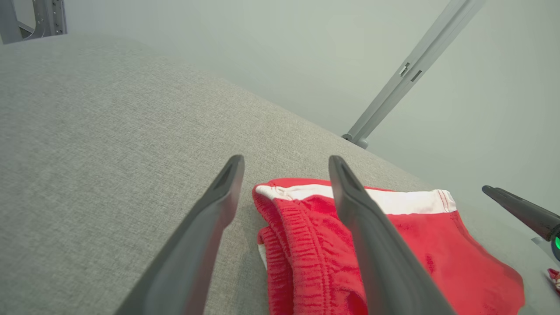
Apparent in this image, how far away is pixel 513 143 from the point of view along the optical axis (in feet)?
2.15

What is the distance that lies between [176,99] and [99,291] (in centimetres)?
19.8

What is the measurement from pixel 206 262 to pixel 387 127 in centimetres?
74.2

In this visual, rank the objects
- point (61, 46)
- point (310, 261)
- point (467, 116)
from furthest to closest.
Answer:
1. point (467, 116)
2. point (61, 46)
3. point (310, 261)

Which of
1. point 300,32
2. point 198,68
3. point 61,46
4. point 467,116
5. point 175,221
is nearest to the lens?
point 175,221

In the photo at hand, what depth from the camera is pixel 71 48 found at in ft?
0.82

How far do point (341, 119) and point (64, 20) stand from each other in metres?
0.92

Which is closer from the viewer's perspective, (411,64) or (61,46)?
(61,46)

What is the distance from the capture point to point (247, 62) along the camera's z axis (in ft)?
2.05

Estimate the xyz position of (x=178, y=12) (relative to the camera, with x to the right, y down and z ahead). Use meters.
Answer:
(-0.278, -0.378, 0.570)

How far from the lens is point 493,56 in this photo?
20.96 inches

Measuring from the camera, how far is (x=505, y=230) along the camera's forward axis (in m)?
0.40

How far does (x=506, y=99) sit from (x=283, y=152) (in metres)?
0.75

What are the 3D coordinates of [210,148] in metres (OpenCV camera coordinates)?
(-0.070, -0.002, 0.214)

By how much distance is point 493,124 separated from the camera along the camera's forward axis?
2.082 feet

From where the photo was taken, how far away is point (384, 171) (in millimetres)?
349

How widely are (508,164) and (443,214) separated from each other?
685 mm

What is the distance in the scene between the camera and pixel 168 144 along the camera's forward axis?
0.20m

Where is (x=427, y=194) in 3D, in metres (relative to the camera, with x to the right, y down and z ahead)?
(0.217, 0.064, 0.308)

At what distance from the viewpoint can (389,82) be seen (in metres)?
0.61

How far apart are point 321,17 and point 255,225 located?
553 millimetres

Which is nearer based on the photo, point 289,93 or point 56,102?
point 56,102

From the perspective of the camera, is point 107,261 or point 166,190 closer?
point 107,261
